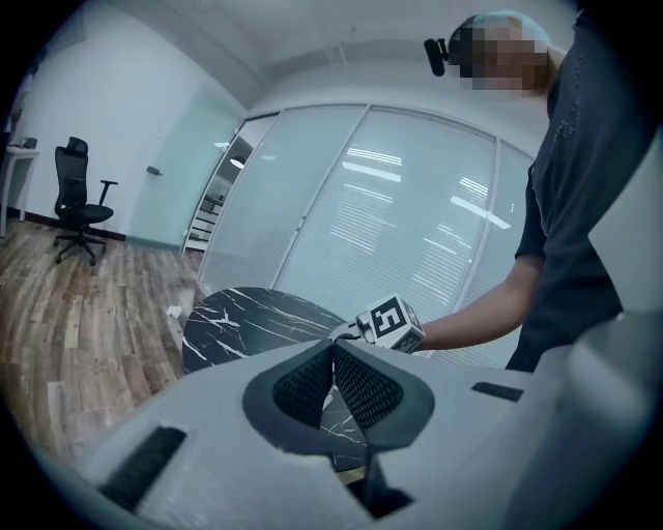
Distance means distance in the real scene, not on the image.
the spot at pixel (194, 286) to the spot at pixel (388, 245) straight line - 2.07 metres
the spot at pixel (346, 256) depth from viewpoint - 0.94 metres
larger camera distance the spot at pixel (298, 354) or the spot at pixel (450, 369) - the spot at pixel (298, 354)
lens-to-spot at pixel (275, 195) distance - 1.23 metres
